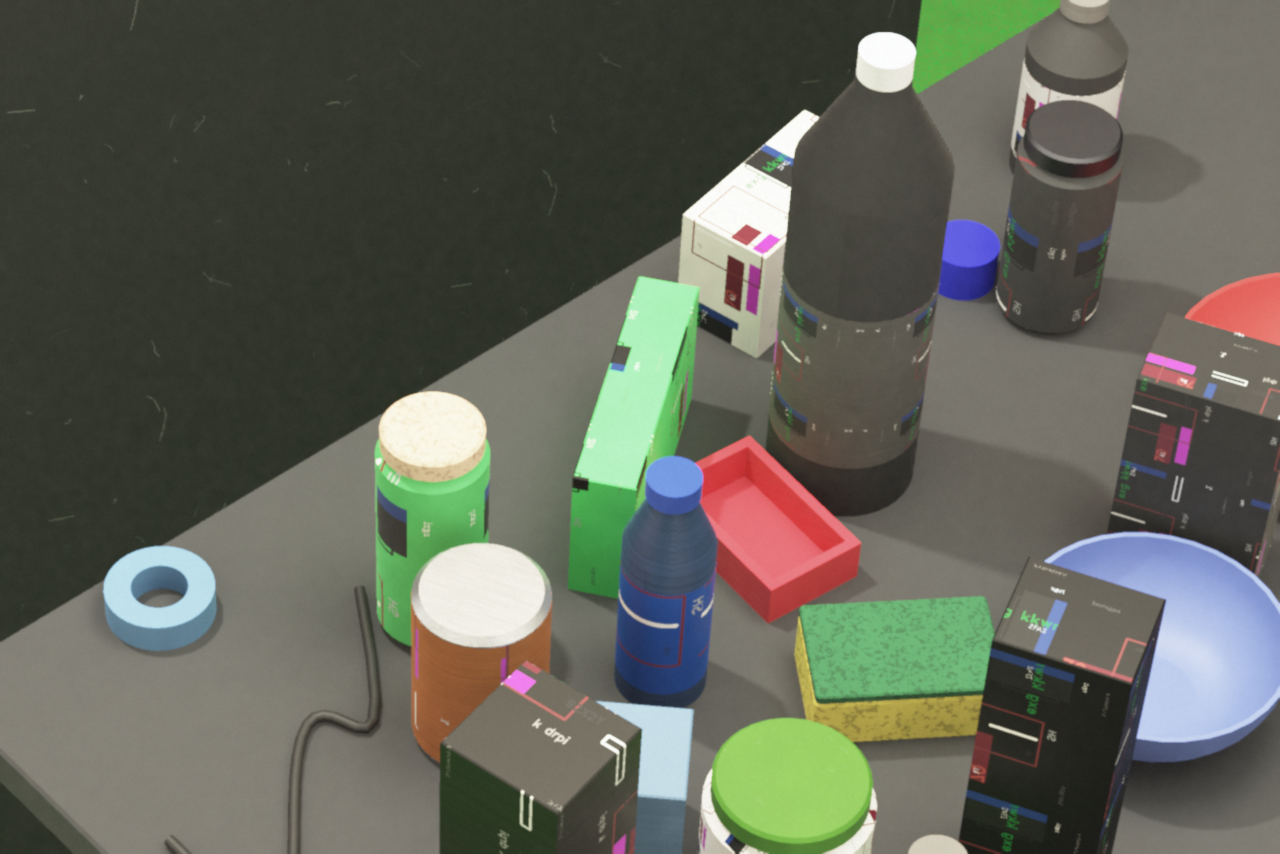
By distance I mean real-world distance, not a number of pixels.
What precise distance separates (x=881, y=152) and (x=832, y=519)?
0.24m

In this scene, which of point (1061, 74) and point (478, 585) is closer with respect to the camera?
point (478, 585)

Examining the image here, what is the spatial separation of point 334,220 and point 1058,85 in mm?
557

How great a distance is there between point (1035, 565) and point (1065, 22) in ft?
1.82

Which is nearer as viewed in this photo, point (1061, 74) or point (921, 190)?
point (921, 190)

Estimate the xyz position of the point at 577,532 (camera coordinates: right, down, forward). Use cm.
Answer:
(-3.5, 5.9, 202.9)

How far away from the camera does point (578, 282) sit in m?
2.81

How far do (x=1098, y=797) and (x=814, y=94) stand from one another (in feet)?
3.87

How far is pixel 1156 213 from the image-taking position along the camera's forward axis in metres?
2.31

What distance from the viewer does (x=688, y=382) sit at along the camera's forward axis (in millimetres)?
2147

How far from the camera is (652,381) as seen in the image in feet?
6.74

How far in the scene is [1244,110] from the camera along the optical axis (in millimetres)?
2391

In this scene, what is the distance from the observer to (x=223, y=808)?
6.370 feet

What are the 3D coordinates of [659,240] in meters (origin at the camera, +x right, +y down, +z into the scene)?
(0.015, -0.146, 2.858)

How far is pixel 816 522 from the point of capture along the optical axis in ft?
6.83

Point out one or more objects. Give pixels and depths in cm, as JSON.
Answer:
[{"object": "jar", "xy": [1060, 216], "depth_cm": 215.7}]

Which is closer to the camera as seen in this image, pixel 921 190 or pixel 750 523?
pixel 921 190

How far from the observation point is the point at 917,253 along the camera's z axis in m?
1.98
